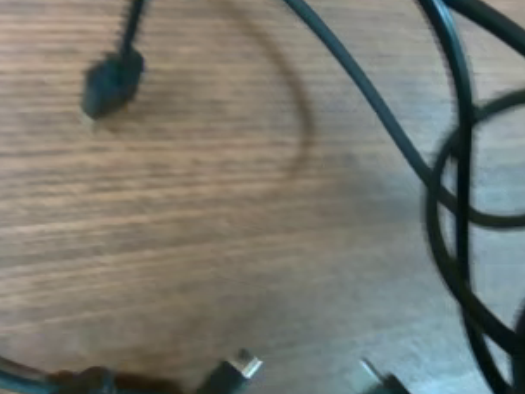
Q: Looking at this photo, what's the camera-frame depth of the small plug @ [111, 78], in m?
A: 0.156 m.
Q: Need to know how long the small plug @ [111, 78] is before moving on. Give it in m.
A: 0.021 m.
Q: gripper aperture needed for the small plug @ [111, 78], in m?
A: 0.013 m.
